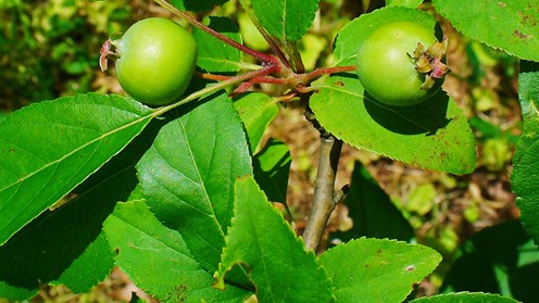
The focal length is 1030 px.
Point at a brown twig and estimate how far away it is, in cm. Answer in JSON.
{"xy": [323, 192], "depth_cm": 32.2}
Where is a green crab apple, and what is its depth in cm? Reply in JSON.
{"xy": [401, 63], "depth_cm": 26.8}
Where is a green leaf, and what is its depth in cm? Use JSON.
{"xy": [197, 174], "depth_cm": 28.8}
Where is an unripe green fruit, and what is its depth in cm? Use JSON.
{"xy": [155, 61], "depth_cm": 27.7}
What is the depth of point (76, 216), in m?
0.32
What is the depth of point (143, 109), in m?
0.29
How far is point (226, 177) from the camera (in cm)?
28.6
